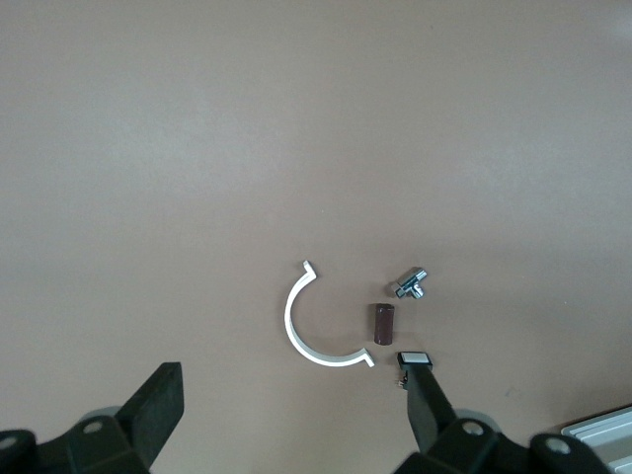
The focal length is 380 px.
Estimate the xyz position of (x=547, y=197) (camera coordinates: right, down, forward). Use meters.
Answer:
(0.363, -0.069, 0.603)

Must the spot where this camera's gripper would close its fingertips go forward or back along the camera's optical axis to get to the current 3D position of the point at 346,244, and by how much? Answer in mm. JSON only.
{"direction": "forward", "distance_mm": 445}

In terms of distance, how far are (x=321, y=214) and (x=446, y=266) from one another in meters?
0.22

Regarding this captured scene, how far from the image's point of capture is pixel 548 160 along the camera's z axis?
0.59 meters

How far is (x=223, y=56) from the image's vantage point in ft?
1.87

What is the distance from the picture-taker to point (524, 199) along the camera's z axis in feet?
1.98

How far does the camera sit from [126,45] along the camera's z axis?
565mm

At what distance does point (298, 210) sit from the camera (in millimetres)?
602

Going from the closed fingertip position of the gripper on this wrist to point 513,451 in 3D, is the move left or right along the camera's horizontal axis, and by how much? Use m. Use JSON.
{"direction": "right", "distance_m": 0.063}

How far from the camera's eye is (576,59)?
0.58 meters

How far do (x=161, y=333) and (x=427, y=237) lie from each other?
45.9 cm

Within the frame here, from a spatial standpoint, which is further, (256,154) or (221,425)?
(221,425)

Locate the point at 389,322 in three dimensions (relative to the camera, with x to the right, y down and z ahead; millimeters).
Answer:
(112, 129, 608)

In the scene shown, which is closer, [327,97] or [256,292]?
[327,97]

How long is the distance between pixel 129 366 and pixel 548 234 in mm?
719

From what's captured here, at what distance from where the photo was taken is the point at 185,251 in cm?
60.8

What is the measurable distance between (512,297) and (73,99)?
2.479 ft

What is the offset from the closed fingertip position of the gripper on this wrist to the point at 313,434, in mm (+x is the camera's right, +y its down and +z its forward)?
(1, 268, 487)

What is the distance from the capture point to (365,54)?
571mm

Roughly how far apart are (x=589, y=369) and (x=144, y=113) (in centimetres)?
83.5

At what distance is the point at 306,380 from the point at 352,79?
487 millimetres

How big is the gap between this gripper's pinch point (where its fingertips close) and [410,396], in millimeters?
58

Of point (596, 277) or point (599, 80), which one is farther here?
point (596, 277)

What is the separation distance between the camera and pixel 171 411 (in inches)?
5.68

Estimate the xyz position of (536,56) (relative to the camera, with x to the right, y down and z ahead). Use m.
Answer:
(0.330, -0.280, 0.574)
